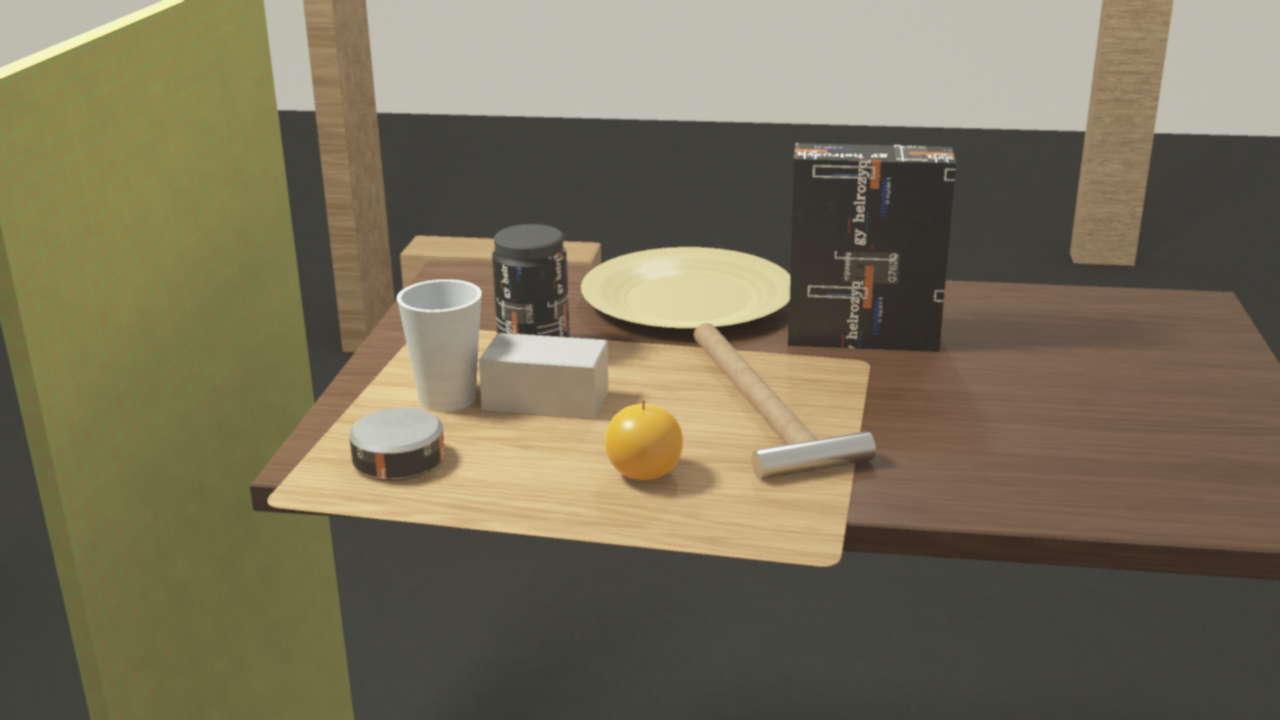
I want to know how far the can @ [397, 443] is from the camera. Answer in feet. Return JSON. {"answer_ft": 4.0}
I want to know how far the surface at [871, 325] is from the camera. Answer in feet. Return JSON. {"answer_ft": 4.8}
I want to know how far the plate @ [687, 287] is from the camera. Answer in feet. Return JSON. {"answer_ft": 5.4}
I want to know how far the box @ [870, 246] is from the camera. Answer in feet. Return JSON. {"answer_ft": 4.7}
